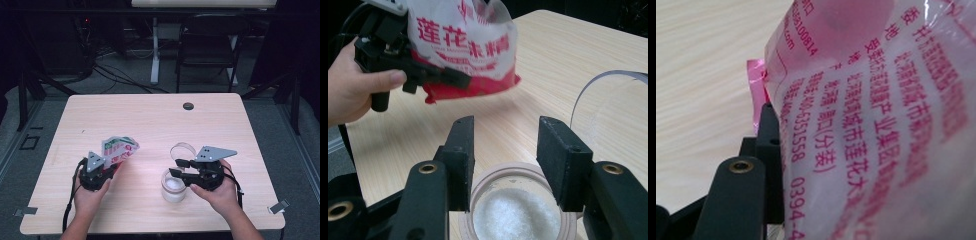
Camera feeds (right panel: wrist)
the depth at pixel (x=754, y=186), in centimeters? 6.9 centimeters.
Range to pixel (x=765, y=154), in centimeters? Around 9.1 centimeters.
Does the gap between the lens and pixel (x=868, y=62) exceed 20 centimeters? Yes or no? no
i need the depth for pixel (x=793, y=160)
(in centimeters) Looks like 8.3 centimeters.
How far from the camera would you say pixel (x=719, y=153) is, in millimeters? About 182 millimeters.
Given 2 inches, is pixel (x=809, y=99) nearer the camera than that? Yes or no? no
